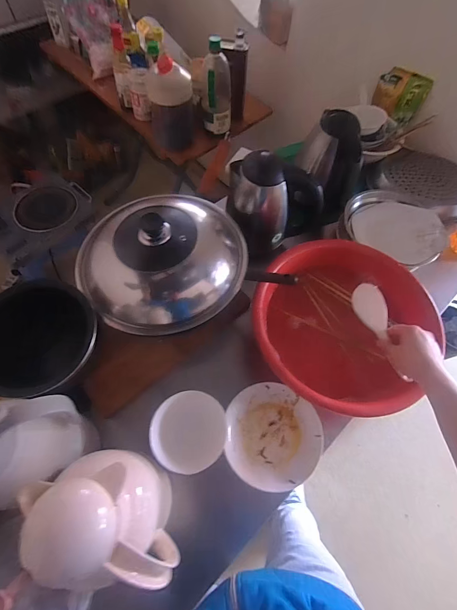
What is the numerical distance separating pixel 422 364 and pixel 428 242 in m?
0.428

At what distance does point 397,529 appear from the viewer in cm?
111.5

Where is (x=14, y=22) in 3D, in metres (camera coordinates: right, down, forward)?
(-0.900, -1.187, 1.277)

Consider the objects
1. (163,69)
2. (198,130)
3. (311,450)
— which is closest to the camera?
(311,450)

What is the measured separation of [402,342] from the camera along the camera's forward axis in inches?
18.00

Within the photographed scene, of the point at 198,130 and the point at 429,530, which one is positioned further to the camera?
the point at 429,530

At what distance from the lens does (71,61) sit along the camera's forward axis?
1.256 m

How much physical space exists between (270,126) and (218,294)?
0.878m

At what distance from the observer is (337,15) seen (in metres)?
0.904

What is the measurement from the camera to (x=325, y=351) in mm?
703

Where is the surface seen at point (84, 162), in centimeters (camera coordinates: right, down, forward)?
(-81.7, -80.5, 172.1)

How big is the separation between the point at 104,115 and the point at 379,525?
2.718m

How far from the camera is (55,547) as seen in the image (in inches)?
11.47

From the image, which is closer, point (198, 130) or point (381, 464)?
point (198, 130)

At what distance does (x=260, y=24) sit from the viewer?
1.073 metres

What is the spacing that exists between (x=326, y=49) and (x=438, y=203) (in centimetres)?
62.9

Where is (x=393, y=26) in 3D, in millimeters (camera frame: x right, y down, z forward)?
(438, -741, 810)

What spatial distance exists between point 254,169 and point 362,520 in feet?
4.220

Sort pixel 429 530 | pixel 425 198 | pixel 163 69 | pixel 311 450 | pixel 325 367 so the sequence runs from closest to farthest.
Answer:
1. pixel 311 450
2. pixel 325 367
3. pixel 425 198
4. pixel 163 69
5. pixel 429 530

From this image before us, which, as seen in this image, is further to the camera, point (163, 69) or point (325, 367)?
point (163, 69)

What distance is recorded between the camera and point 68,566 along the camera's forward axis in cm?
29.1

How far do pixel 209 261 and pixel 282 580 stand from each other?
1.633 feet

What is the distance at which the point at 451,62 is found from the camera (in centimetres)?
75.2
